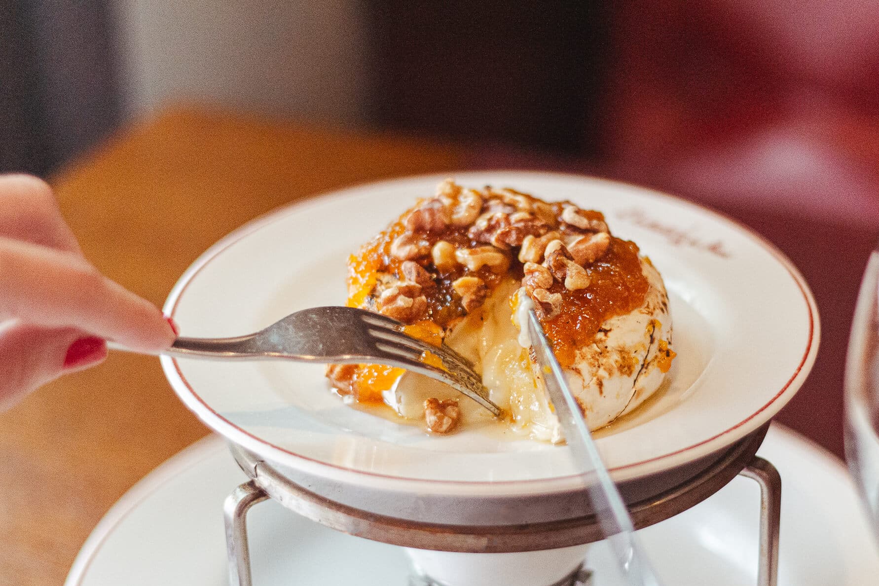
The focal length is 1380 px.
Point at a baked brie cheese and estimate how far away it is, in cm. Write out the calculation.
Pixel: (491, 295)
Edge pixels: (348, 286), (670, 328)
Size in pixels = √((670 − 348)² + (328 − 286)²) = 325 px
True size ≈ 10.9 cm
Distance = focal length × true size / size in pixels = 1380 × 10.9 / 325 = 46.3 cm
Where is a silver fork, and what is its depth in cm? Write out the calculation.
Pixel: (342, 345)
Edge pixels: (178, 339), (469, 363)
Size in pixels = √((469 − 178)² + (363 − 339)²) = 292 px
True size ≈ 9.2 cm
Distance = focal length × true size / size in pixels = 1380 × 9.2 / 292 = 43.5 cm
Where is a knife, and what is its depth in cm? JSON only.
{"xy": [602, 488], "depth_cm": 39.4}
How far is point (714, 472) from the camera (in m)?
0.43
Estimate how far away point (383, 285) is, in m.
0.47
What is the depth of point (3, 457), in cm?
56.5
